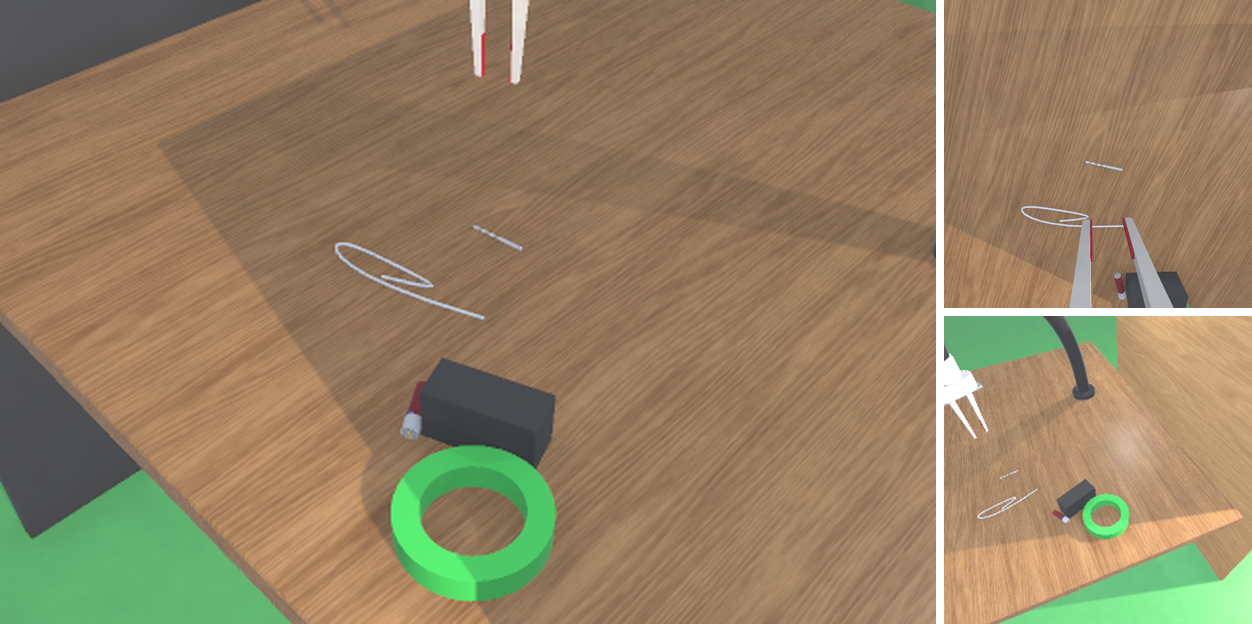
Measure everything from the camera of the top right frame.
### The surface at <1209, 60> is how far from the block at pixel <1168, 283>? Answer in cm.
That's roughly 36.2 cm.

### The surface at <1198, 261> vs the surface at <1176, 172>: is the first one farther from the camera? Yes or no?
Yes

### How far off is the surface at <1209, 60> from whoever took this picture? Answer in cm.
Somewhere near 29.4 cm.

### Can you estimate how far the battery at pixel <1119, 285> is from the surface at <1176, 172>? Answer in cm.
It's about 22.7 cm.

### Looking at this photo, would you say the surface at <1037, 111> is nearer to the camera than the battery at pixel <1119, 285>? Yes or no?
Yes

